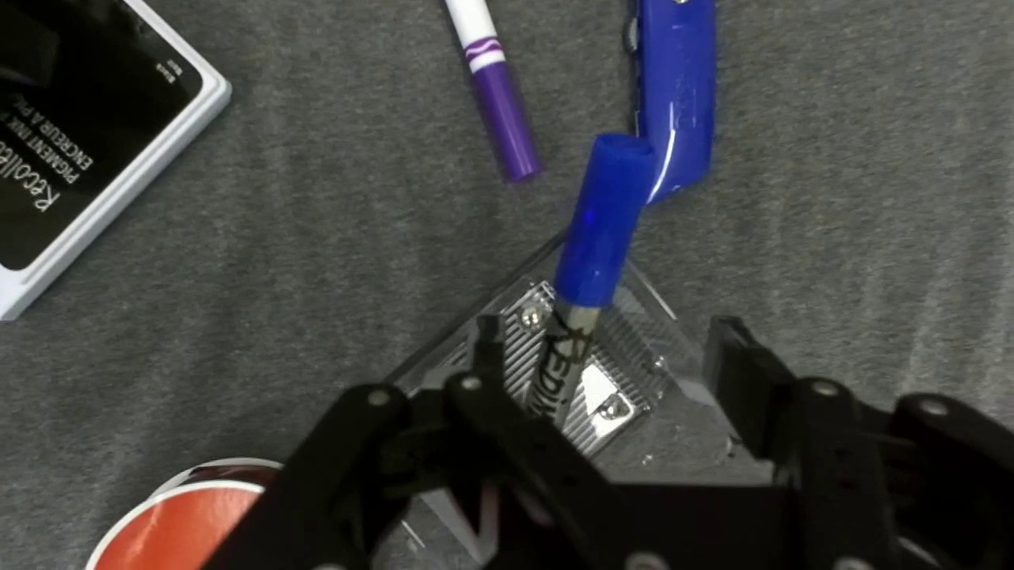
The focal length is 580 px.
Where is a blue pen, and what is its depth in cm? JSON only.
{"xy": [621, 163], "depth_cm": 13.6}
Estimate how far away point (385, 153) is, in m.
0.235
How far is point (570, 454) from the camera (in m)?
0.093
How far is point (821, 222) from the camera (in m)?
0.255
